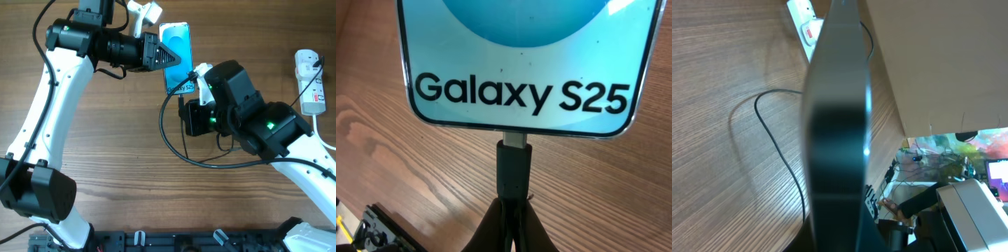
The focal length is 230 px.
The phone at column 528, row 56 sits 0.06 m from the camera.
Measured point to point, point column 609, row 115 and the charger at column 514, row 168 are 0.04 m apart.
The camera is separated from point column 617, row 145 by 0.29 m.
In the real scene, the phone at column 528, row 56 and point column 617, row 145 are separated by 0.27 m, point to point.
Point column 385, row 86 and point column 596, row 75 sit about 0.58 m from each other.
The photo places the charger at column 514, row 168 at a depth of 0.08 m.
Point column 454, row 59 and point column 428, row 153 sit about 0.41 m from each other.
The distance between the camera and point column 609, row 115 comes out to 0.06 m.
